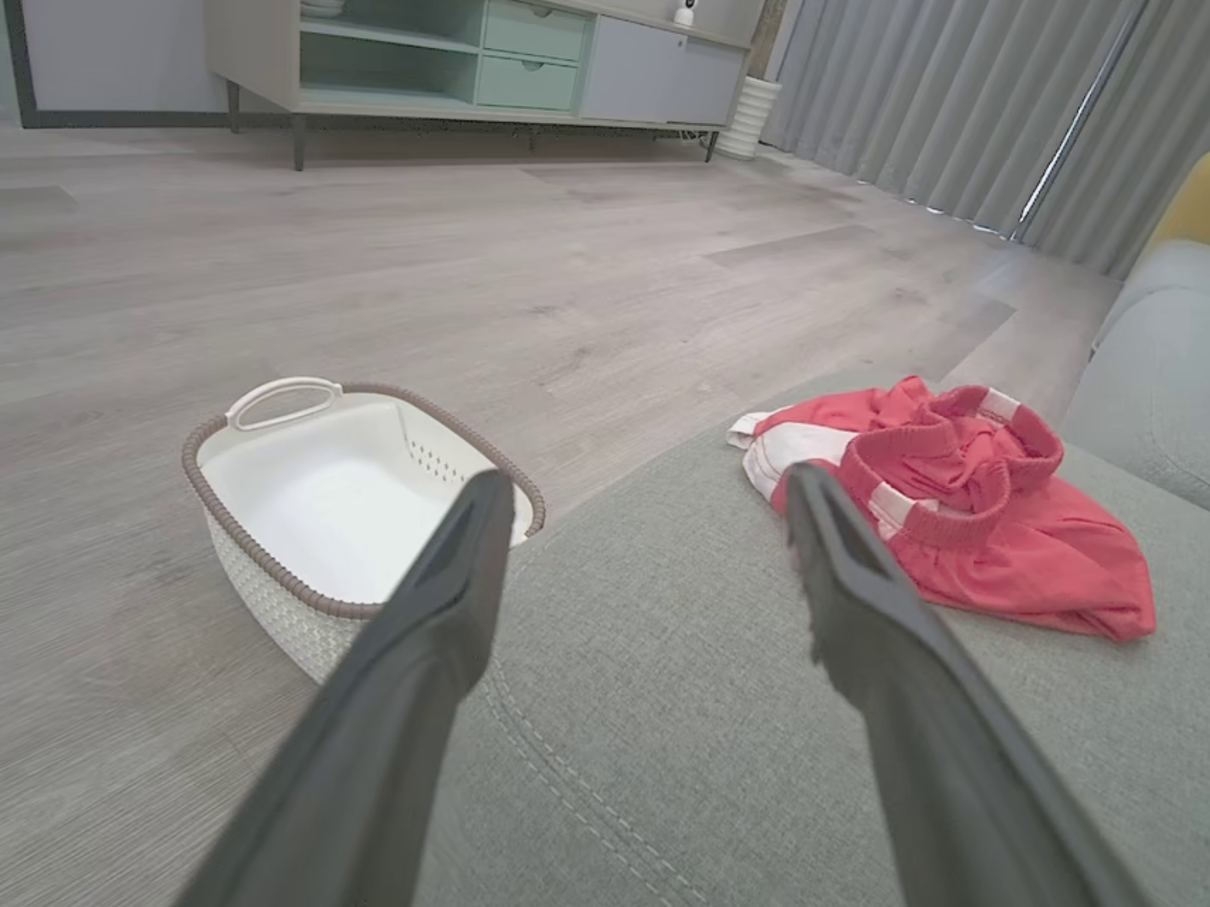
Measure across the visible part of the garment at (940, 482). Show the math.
Real span ≈ 20.9 cm
Edges: (804, 402), (1152, 606)
Apparent span = √((1152 - 804)² + (606 - 402)²) = 403 px
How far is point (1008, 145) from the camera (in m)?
3.407
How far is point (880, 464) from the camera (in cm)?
36.1
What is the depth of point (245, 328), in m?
1.068
